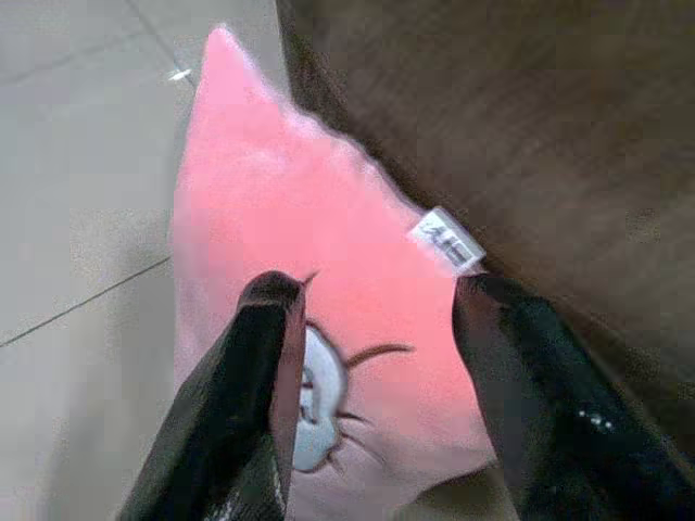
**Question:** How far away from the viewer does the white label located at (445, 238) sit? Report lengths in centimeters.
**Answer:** 20.0

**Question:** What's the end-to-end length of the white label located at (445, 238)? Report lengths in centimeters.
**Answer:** 3.1

